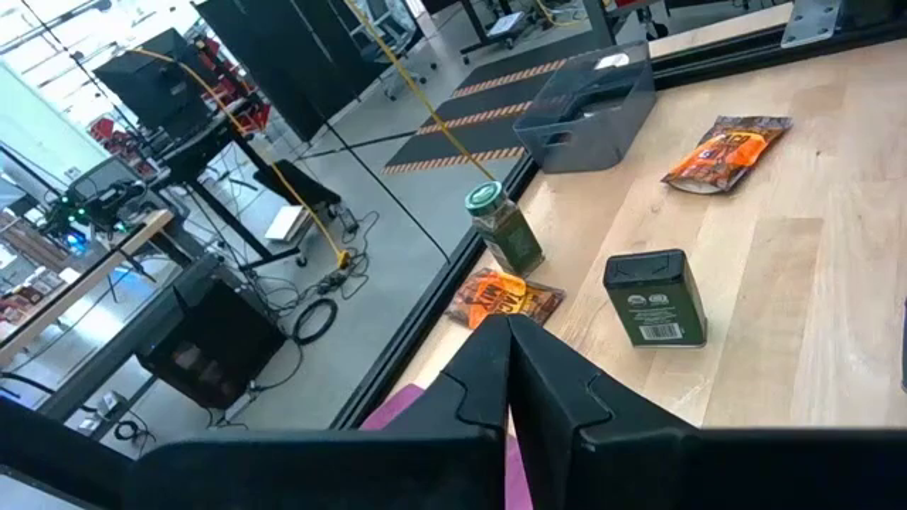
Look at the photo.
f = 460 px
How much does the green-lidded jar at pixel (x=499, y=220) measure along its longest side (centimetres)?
11.2 centimetres

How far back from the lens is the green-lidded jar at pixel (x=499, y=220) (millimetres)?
484 millimetres

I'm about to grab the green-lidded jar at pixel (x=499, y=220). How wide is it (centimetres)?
4.7 centimetres

